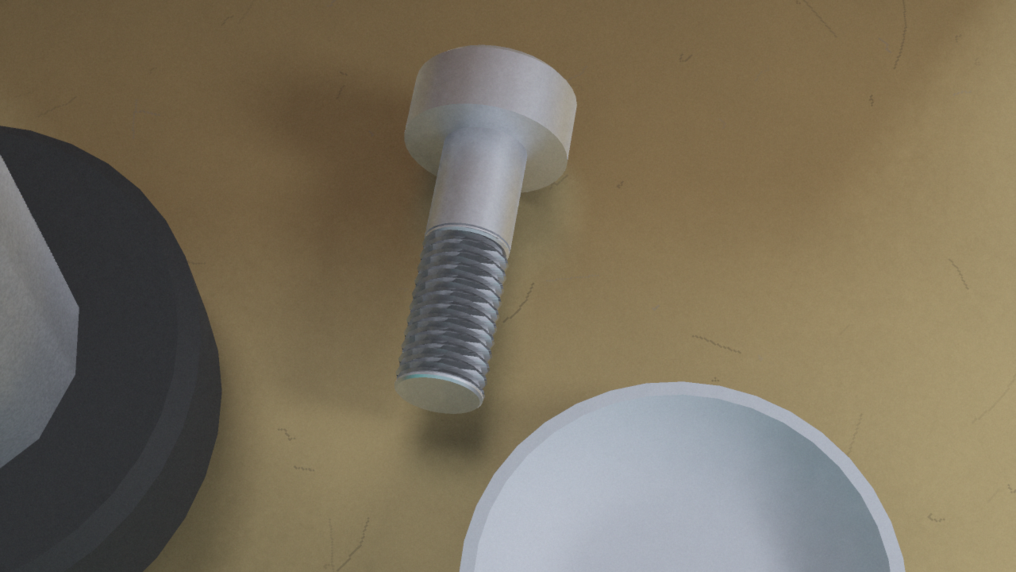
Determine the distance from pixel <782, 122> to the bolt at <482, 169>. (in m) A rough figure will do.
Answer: 0.08 metres
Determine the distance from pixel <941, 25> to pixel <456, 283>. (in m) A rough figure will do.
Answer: 0.15 metres
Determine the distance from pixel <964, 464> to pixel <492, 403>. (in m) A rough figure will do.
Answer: 0.10 metres
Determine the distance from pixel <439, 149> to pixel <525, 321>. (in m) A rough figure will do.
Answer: 0.04 metres
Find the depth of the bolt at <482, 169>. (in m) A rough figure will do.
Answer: 0.39 metres
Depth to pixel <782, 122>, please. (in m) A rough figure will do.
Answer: 0.43 metres
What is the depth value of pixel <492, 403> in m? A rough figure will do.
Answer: 0.40 metres
